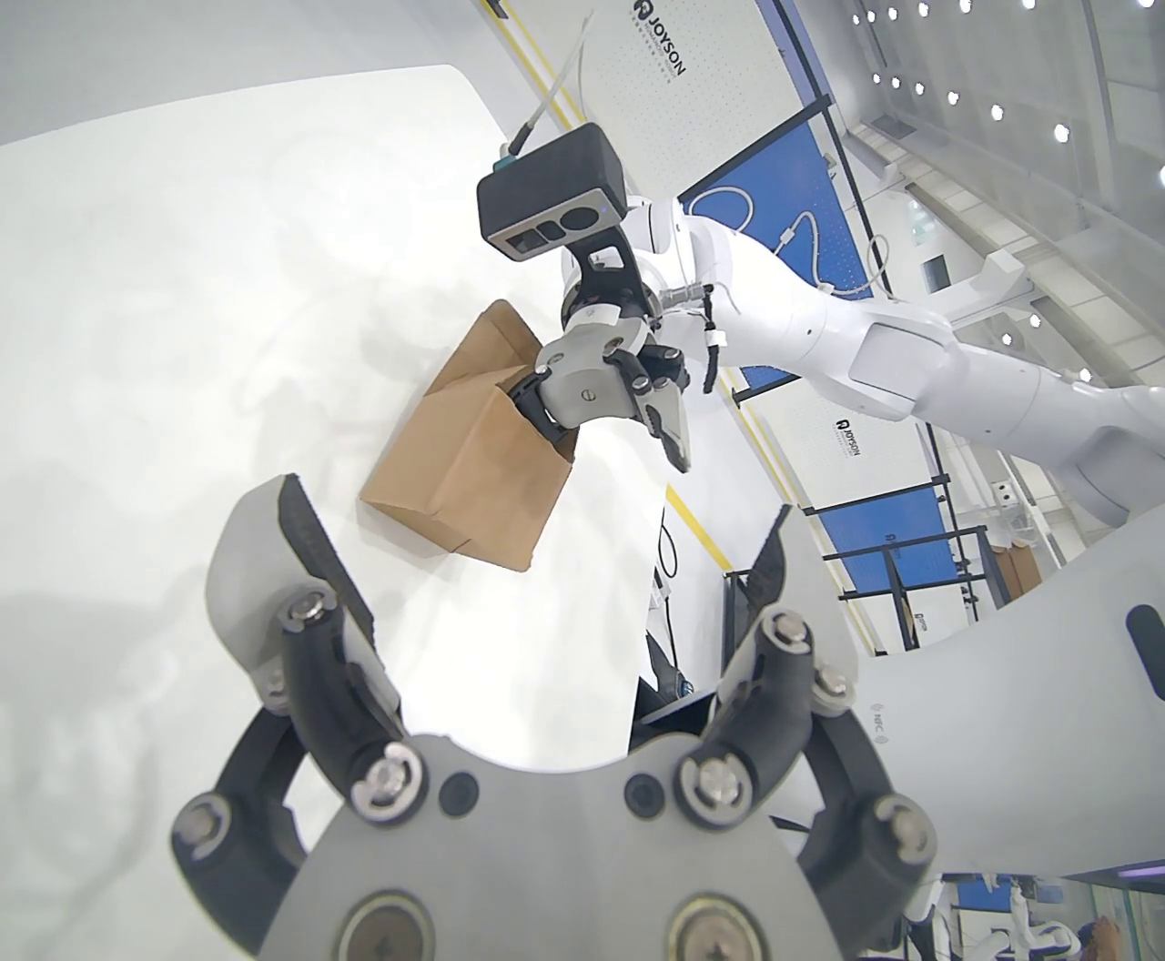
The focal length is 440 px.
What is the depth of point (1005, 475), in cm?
350.2
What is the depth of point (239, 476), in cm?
22.5
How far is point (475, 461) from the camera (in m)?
0.25
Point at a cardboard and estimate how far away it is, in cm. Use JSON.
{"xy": [467, 475], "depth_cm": 24.4}
